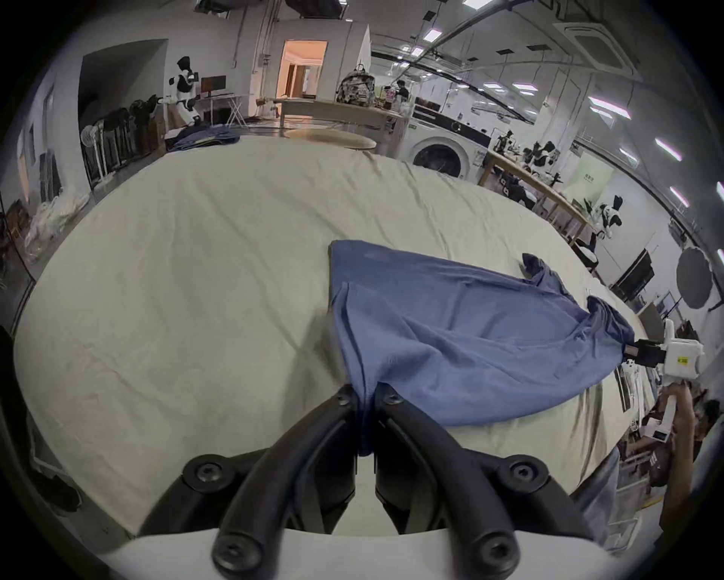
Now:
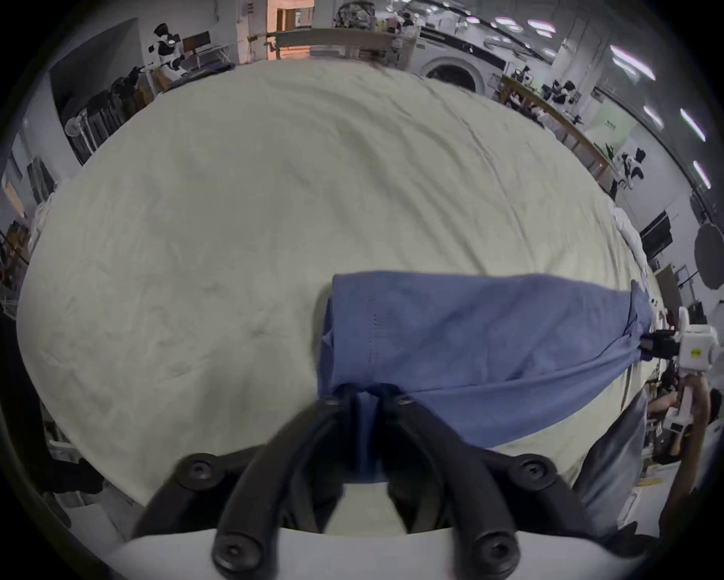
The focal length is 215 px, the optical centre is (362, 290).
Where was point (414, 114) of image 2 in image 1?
[396, 236]
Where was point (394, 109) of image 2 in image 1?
[378, 231]
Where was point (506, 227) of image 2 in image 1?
hidden
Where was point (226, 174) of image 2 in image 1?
[226, 319]
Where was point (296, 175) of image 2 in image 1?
[287, 331]
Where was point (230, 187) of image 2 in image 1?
[230, 336]
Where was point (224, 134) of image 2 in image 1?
[221, 259]
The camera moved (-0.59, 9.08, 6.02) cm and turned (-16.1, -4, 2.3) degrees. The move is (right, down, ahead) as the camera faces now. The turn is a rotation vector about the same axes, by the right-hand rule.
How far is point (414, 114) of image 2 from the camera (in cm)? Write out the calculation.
In image 1: (396, 236)
Lens distortion: too large to triangulate
Depth ≈ 27.5 cm
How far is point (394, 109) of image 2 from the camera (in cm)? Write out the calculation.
In image 1: (378, 231)
Lens distortion: too large to triangulate
Depth ≈ 27.1 cm
